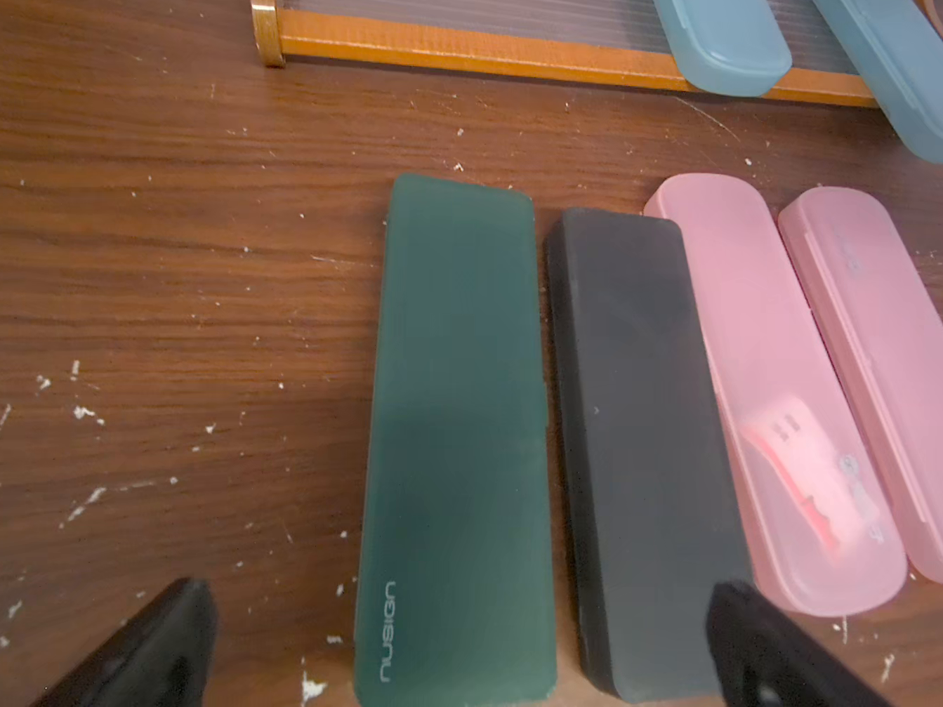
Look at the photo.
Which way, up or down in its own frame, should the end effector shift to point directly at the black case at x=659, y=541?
down

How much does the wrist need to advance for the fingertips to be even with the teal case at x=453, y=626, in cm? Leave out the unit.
4

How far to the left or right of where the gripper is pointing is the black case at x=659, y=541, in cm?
right 7

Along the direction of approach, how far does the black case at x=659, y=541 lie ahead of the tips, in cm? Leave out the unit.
7

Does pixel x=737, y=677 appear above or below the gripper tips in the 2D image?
below

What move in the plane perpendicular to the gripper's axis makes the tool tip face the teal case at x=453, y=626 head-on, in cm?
left 1, down 7

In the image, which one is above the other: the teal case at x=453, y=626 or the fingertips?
the fingertips

